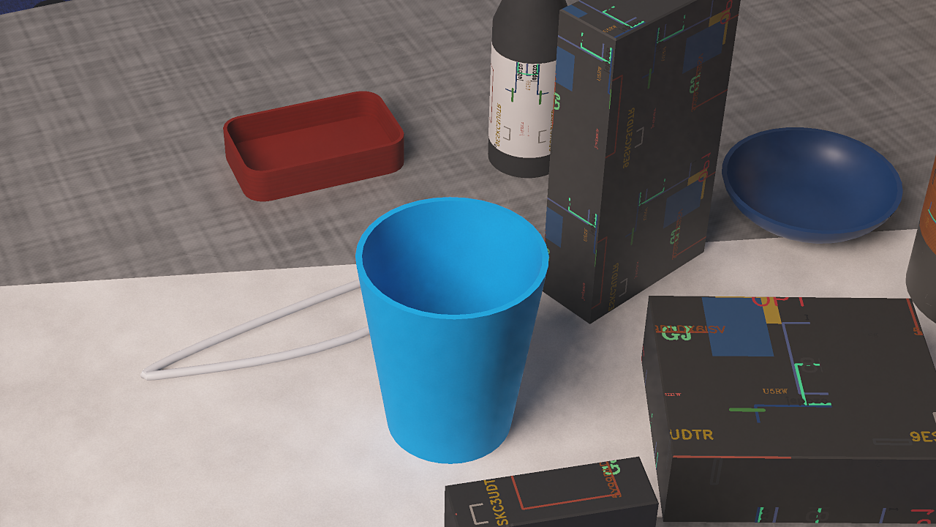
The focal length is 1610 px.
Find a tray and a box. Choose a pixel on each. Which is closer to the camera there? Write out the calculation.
Tray: at (313, 146), depth ≈ 98.3 cm
Box: at (790, 409), depth ≈ 75.3 cm
Depths: 75.3 < 98.3
Closer: box
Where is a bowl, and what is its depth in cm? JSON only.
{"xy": [811, 184], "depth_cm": 95.9}
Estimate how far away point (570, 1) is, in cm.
113.0
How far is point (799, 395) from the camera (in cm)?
76.0
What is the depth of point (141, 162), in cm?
97.1
